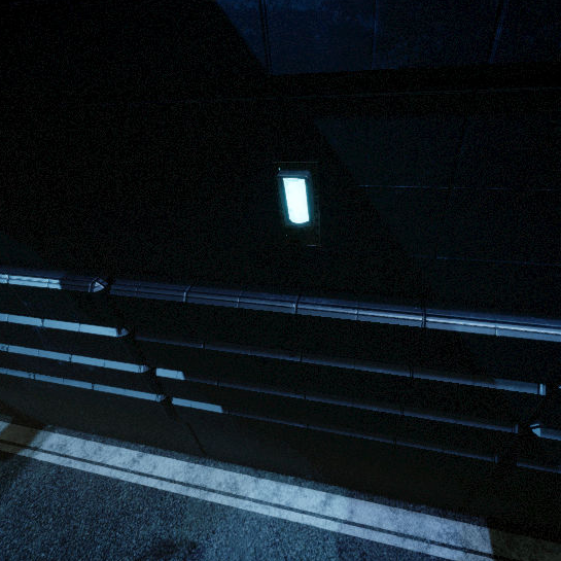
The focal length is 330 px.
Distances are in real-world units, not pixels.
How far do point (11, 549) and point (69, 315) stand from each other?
6.37m

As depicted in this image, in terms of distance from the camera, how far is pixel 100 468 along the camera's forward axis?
342 inches

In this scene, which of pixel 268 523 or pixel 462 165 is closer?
pixel 462 165

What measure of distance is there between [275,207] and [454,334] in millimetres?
2433

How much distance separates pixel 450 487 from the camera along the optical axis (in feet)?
20.7

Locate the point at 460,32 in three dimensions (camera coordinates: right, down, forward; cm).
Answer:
(115, -158, 206)

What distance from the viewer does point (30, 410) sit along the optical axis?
9397mm

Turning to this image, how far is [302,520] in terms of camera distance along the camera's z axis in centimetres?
725

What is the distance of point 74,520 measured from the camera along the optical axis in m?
7.84

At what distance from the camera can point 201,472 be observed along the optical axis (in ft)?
27.2

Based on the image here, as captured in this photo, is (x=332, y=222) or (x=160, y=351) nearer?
(x=332, y=222)

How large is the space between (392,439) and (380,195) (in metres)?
4.29

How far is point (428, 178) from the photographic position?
9.38 feet

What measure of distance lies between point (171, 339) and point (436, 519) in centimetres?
688

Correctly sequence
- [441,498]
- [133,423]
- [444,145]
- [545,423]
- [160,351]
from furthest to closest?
[133,423]
[441,498]
[160,351]
[545,423]
[444,145]

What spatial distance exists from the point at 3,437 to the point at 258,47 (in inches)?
483

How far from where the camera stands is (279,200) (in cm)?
320

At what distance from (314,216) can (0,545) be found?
33.6ft

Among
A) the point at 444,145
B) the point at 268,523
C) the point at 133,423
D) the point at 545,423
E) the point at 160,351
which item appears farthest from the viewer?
the point at 133,423

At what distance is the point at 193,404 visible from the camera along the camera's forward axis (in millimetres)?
6381

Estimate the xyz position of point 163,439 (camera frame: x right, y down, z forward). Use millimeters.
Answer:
(-2919, 3978, 8382)

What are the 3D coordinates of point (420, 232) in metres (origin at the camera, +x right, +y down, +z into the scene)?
(1.39, -0.48, 3.19)
